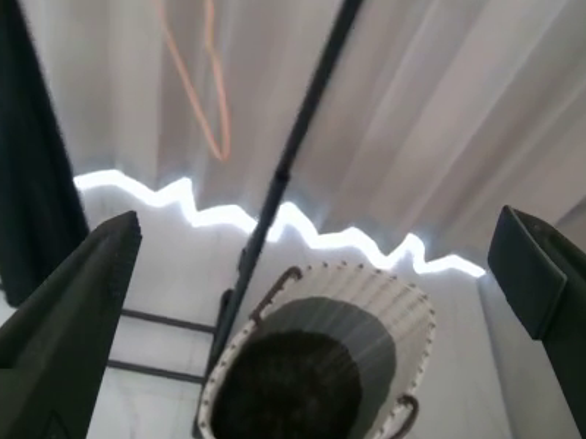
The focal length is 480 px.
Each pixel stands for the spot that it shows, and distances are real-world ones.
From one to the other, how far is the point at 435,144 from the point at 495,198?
0.933 ft

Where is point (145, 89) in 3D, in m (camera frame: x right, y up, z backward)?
(-0.368, 0.324, -1.182)

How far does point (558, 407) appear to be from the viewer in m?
1.234

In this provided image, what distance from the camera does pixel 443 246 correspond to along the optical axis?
4.990ft

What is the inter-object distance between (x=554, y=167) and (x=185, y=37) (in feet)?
3.208

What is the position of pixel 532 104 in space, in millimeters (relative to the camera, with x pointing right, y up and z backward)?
(542, 260, -1082)

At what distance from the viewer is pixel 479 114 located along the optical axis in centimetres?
111.3

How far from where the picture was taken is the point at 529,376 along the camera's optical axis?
4.433ft

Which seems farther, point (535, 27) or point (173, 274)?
point (173, 274)

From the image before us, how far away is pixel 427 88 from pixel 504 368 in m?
0.897

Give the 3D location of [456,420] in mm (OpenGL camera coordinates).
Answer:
(456, -563, -1302)

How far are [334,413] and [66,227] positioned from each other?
0.777m

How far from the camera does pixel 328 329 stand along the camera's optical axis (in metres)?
1.164

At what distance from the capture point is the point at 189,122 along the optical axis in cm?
126.0

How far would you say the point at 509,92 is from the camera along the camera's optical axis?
1057mm

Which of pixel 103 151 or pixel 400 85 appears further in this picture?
pixel 103 151

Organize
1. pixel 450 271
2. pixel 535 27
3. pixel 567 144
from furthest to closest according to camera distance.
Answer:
pixel 450 271 > pixel 567 144 > pixel 535 27

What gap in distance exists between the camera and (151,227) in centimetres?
138.0

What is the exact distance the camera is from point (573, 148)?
46.60 inches

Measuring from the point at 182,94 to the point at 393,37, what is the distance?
1.733 feet

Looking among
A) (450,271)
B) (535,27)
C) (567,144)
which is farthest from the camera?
(450,271)

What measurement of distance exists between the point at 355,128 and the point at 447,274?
0.667m

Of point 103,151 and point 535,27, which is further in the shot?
point 103,151
